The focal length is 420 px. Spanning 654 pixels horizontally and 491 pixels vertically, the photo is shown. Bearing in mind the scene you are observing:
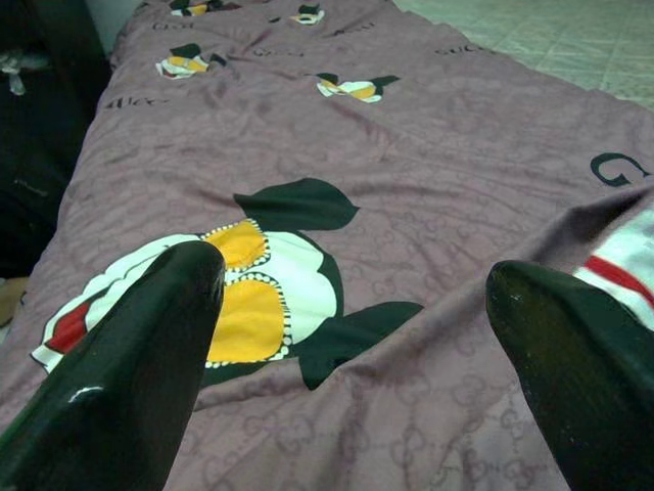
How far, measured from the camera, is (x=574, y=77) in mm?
629

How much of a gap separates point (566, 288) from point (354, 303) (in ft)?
0.65

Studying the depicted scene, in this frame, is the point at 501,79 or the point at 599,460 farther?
the point at 501,79

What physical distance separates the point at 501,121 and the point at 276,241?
31.3 centimetres

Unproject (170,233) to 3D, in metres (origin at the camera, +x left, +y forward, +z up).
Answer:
(0.132, 0.350, 0.009)

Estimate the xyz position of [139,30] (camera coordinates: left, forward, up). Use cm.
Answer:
(42.0, 93.4, 48.0)

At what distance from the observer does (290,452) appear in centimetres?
16.6

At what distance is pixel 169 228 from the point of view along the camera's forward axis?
0.36 metres

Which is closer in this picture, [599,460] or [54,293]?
[599,460]

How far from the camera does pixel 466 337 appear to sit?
20.6 cm

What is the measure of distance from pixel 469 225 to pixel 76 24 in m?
1.13

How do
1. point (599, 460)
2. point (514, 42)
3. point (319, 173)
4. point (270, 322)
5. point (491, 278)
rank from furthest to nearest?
point (514, 42) → point (319, 173) → point (270, 322) → point (491, 278) → point (599, 460)

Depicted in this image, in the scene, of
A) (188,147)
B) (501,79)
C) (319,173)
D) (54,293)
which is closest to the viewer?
(54,293)

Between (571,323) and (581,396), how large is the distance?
12 millimetres

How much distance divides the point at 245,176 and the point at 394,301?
0.721 ft

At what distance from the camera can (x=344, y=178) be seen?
1.295 feet

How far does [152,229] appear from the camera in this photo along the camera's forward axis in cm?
35.7

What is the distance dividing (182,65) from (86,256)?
50.6 cm

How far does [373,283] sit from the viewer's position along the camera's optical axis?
283mm

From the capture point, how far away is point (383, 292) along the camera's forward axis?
10.88 inches

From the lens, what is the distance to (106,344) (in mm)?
60

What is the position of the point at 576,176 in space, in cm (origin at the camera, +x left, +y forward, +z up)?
(-22.5, 37.2, 6.1)

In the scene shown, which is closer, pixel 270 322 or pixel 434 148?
pixel 270 322
